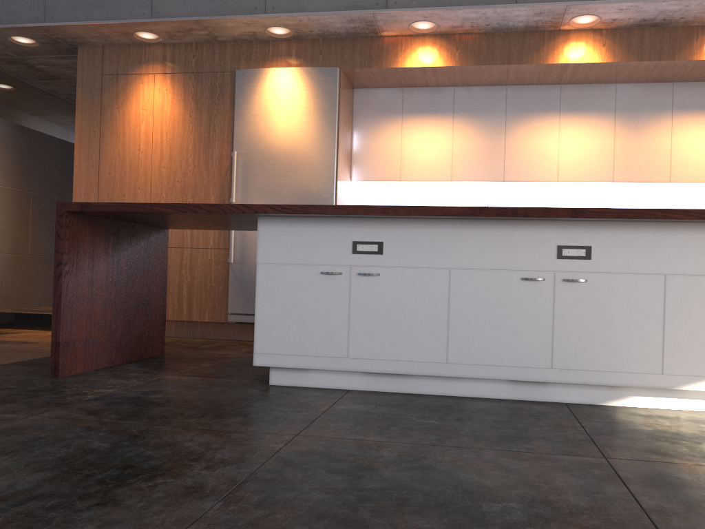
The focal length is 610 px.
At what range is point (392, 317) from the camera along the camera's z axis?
315cm

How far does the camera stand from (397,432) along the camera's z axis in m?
2.37

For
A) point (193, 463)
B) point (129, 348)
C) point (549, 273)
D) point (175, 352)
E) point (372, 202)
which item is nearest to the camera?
point (193, 463)

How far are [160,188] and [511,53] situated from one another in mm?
3355

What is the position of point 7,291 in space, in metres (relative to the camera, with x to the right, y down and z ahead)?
(-3.93, 0.14, 6.47)

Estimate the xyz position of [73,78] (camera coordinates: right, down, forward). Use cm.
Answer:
(-338, -221, 674)

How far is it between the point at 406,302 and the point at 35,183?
5555mm

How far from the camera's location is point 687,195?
18.5 ft

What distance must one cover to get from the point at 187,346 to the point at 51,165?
3.58 meters

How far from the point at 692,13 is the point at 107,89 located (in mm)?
5077

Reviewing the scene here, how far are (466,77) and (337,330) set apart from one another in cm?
326

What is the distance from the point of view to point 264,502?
159 cm

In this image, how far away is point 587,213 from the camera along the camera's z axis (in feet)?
9.47

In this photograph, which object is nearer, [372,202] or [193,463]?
[193,463]

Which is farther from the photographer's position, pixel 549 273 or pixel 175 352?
pixel 175 352

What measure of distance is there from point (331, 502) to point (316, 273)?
1.74 metres

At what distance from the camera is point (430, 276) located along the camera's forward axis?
123 inches

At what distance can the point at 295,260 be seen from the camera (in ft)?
10.6

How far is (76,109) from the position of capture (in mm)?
5778

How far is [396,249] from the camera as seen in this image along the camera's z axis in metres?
3.15

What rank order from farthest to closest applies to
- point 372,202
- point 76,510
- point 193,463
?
point 372,202 → point 193,463 → point 76,510

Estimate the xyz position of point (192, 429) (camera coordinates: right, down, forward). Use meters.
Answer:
(-0.70, 0.57, 2.31)

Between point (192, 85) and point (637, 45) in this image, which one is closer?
point (637, 45)
